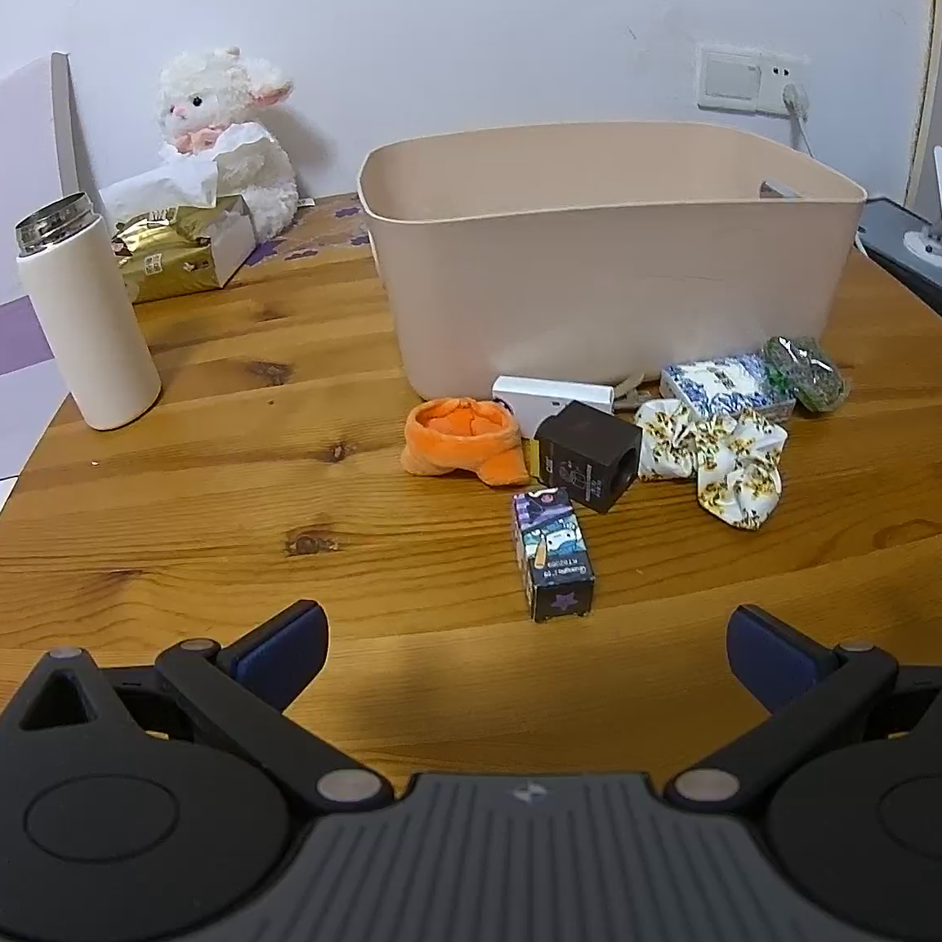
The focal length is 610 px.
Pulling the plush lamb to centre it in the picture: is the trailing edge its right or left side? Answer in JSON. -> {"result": "left"}
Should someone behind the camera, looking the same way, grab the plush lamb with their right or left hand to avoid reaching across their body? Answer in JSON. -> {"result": "left"}
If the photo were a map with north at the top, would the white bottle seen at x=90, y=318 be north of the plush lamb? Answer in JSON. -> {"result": "no"}
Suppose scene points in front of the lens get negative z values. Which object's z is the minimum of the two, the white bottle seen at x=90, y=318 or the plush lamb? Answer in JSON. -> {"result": "the plush lamb"}
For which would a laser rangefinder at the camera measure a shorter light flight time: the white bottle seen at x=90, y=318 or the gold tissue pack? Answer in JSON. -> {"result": "the white bottle"}
